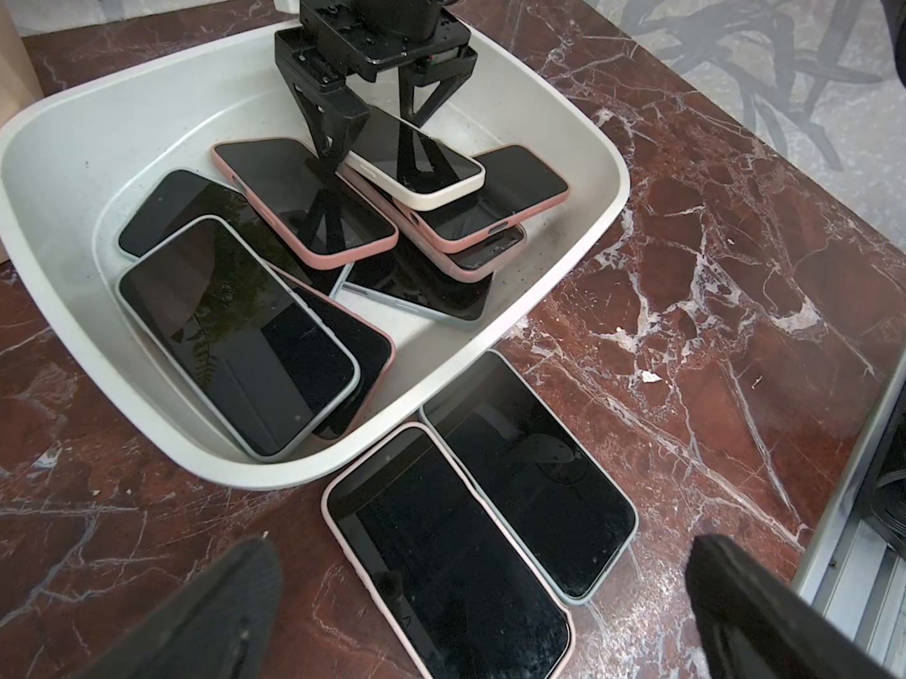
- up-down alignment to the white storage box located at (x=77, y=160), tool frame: 0.045 m up
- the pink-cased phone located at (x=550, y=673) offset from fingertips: 0.037 m right, 0.175 m down and 0.061 m forward
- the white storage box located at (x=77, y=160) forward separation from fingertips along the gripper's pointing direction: 0.222 m
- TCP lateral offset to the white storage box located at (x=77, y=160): 0.254 m left
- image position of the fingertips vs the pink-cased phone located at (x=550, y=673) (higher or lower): higher
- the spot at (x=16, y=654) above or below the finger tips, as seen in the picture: below
